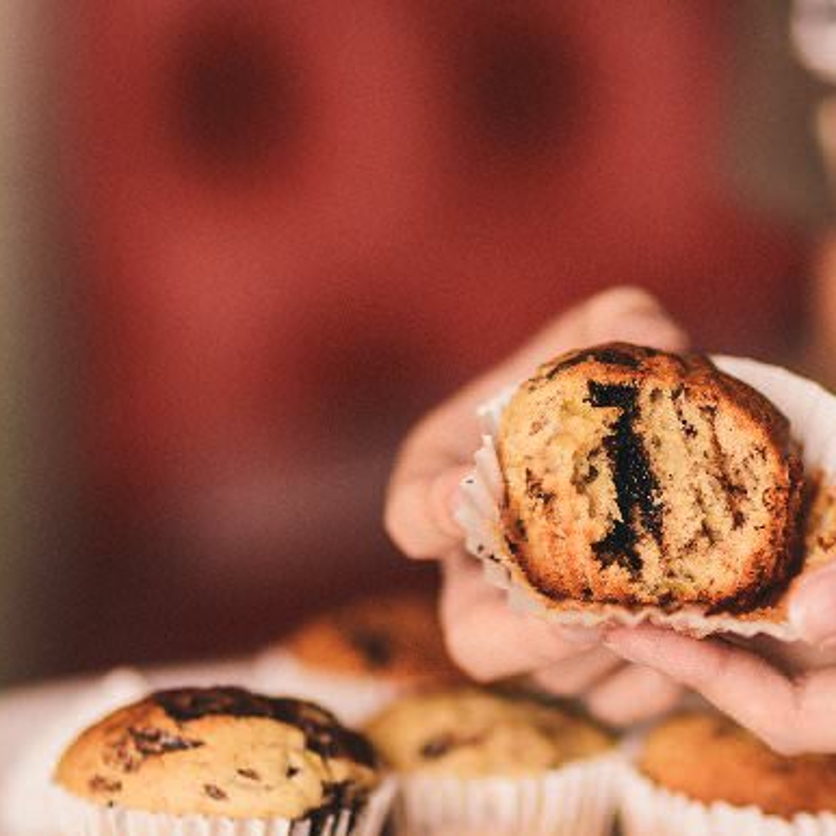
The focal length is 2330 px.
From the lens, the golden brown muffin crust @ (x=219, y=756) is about 18 inches away.
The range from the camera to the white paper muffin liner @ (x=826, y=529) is 18 inches.
